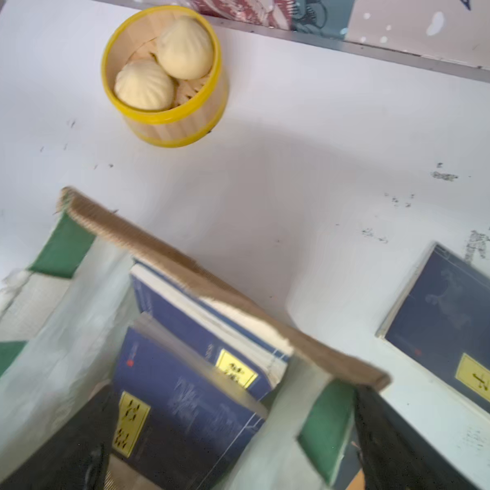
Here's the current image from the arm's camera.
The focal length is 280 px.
Please find the distance between the bamboo steamer and the gripper's fingertips. (Unit: m)
Answer:
0.343 m
Is the navy book @ [465, 329] inside 0.2 m of the manipulator's finger tips?
Answer:
no
